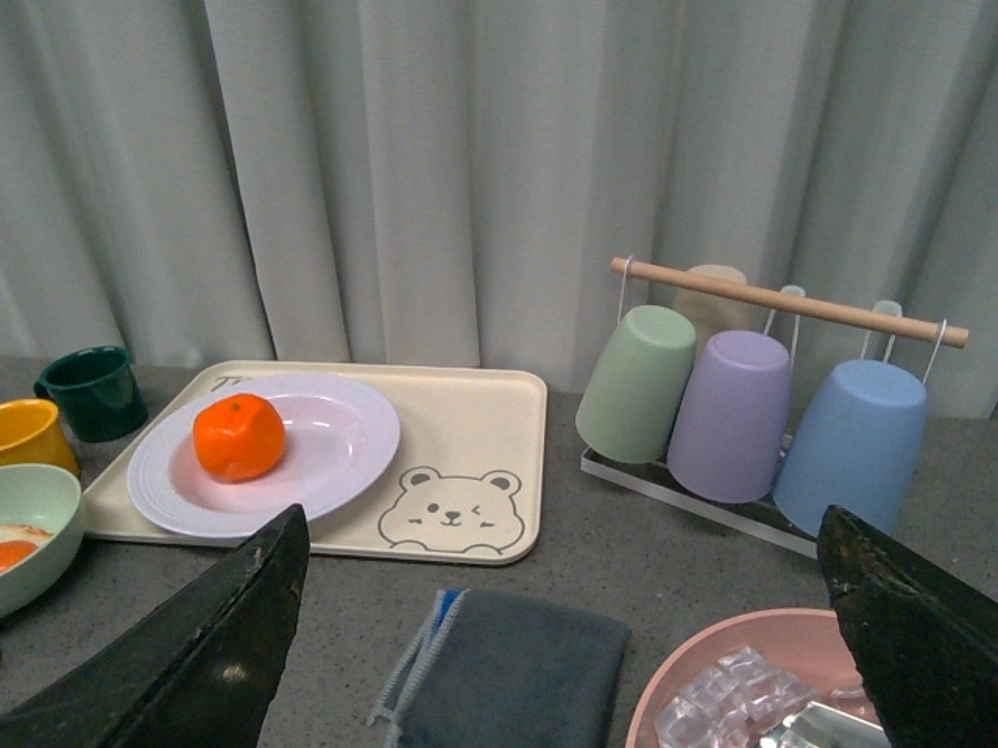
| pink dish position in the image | [733, 695] |
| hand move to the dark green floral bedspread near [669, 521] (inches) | Not in frame |
